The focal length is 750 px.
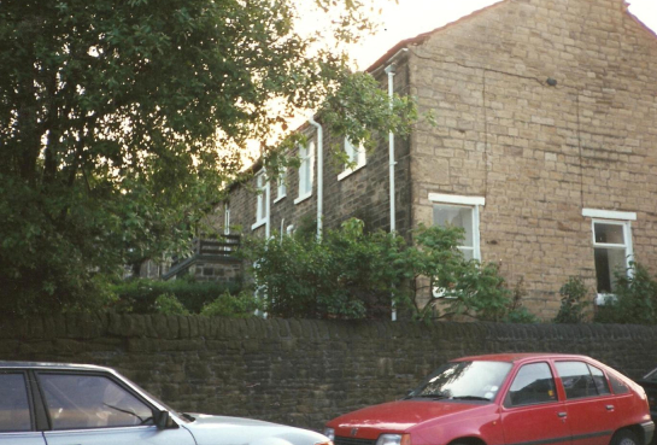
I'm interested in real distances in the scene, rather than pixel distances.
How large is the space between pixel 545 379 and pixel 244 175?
6.39 m

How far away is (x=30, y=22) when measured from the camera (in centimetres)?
865

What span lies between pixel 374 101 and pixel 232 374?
4.47 metres

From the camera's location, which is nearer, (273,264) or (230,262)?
(273,264)

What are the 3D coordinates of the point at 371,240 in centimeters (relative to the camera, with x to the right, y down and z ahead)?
(77, 32, 1337)

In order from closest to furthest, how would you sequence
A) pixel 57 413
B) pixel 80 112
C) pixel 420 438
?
pixel 57 413 < pixel 420 438 < pixel 80 112

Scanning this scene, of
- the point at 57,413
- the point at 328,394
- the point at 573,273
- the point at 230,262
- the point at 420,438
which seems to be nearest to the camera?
the point at 57,413

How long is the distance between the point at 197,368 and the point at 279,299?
92.1 inches

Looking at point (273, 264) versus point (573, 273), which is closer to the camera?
point (273, 264)

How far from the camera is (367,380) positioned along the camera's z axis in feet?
39.7

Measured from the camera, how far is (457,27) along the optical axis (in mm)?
17192

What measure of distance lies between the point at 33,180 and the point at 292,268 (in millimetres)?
4470

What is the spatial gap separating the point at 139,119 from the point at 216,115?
3.45 ft

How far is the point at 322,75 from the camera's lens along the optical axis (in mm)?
10367

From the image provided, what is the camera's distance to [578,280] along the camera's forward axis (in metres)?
16.5

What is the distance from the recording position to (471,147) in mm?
16698

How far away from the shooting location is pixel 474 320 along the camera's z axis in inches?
626

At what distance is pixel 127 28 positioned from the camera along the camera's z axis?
339 inches

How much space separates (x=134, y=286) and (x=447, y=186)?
34.5ft

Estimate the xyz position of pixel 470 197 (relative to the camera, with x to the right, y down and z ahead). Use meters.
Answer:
(3.13, -0.56, 16.47)

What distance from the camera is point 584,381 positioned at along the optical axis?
30.1 ft

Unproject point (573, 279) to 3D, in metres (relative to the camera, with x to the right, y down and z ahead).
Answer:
(5.51, 1.28, 16.85)

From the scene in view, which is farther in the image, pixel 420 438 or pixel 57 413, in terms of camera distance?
pixel 420 438
